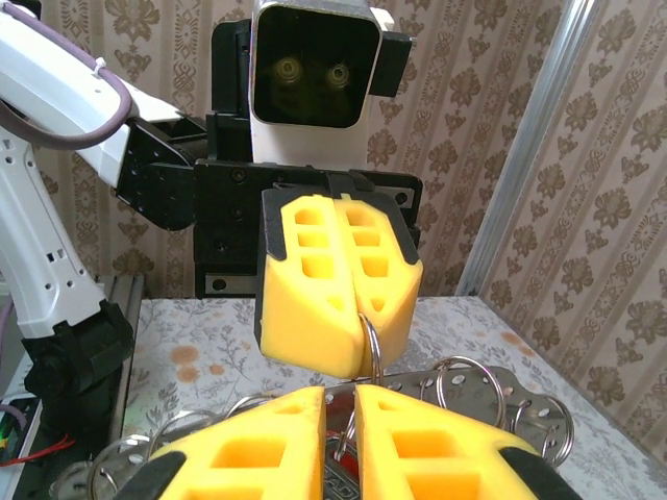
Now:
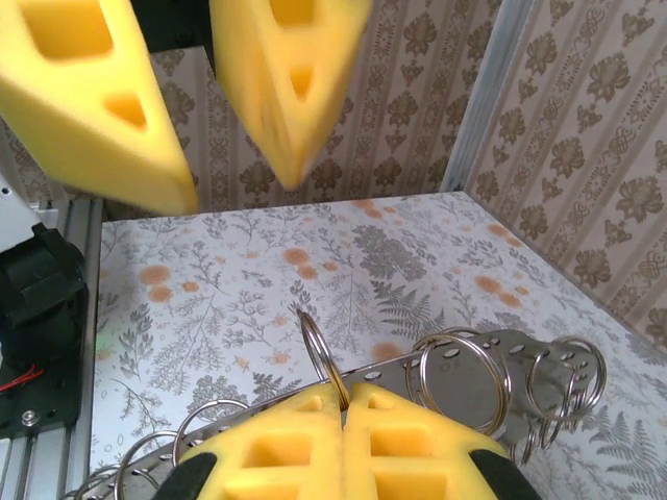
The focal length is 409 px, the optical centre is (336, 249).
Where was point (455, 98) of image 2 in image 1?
[473, 211]
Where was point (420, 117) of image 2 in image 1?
[439, 225]
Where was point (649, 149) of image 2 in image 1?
[654, 275]
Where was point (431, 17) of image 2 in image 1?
[453, 144]
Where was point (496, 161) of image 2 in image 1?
[510, 271]
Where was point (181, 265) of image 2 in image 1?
[210, 347]
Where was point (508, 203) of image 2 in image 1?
[521, 312]
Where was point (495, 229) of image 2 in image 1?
[508, 337]
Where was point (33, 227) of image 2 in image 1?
[100, 302]
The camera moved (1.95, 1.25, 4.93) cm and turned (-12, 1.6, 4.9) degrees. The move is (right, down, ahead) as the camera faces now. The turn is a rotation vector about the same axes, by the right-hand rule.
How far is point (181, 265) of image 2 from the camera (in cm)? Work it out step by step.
Match in image 1: (210, 347)
Lens distortion: small
Without the rotation = (210, 347) rotated by (12, -1.6, -4.9) degrees = (206, 271)
Parallax in x = 206 - 181 = 25 px
Pixels from centre = 206 - 336 = -130 px
Depth = (focal length · move right - pixels from centre · move ahead) / parallax = (409 · 1.95 - (-130) · 4.93) / 25 = (797.55 - (-640.9)) / 25 = 1438.45 / 25 = 57.5 cm
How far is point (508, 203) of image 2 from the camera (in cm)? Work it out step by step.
Match in image 1: (521, 312)
Lens distortion: small
Without the rotation = (521, 312) rotated by (12, -1.6, -4.9) degrees = (507, 210)
Parallax in y = 210 - 203 = 7 px, too small to triangulate
Estimated depth ≈ 84.5 cm
